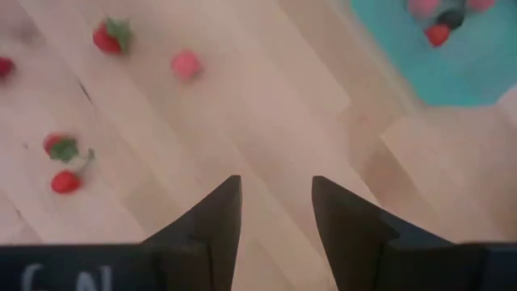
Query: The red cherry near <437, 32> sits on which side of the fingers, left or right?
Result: right
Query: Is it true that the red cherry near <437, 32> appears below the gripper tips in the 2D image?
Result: no
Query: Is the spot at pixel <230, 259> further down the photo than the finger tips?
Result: yes
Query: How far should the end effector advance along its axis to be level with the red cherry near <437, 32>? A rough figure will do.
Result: 23 cm
